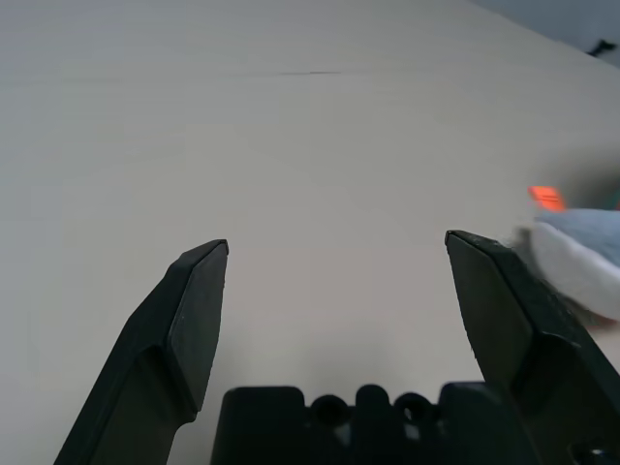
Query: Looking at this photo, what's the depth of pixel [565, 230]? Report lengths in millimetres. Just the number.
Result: 252
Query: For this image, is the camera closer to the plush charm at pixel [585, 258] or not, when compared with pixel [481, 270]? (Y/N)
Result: N
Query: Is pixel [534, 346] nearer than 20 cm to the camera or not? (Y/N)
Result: Y
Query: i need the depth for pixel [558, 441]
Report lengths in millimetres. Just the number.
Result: 74
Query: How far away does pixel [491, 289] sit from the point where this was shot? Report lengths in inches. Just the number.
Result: 3.7
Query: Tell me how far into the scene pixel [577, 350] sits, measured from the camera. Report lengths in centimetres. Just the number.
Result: 7.1
